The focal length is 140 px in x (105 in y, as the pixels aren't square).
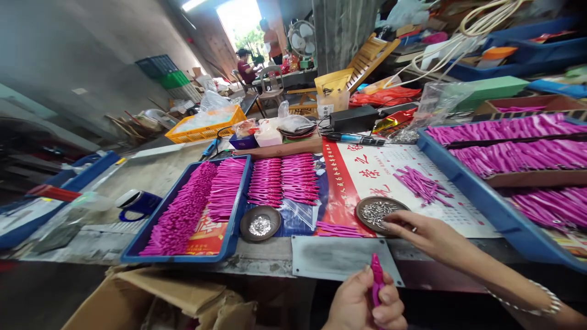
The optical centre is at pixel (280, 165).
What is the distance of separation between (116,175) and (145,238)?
832mm

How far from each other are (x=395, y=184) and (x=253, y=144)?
0.477 m

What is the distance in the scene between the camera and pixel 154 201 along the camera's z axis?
1.750 ft

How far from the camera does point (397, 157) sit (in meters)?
0.477

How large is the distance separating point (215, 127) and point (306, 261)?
3.140 ft

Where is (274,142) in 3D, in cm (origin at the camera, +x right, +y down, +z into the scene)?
(-2.1, -10.9, 52.4)

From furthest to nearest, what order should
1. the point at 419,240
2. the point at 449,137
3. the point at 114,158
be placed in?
the point at 114,158 → the point at 449,137 → the point at 419,240

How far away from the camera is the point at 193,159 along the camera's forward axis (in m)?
0.813

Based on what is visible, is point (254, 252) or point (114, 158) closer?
point (254, 252)

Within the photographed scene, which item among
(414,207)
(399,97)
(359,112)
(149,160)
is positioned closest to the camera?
(414,207)

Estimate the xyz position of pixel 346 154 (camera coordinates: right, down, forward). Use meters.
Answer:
(0.247, -0.055, 0.541)

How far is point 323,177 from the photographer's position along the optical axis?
1.580 ft

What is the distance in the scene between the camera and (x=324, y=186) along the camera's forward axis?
453mm

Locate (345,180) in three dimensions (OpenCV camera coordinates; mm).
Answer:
(206, 64, 454)

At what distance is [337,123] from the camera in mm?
594

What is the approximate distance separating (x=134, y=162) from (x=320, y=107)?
129.3 centimetres

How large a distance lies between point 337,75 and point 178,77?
13.771 feet

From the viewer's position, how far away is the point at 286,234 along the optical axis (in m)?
0.371

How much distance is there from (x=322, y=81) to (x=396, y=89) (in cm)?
34.6

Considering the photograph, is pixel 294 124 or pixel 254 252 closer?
pixel 254 252

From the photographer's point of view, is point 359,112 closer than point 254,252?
No

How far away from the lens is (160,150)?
38.94 inches

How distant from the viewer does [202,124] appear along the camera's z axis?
3.310 ft
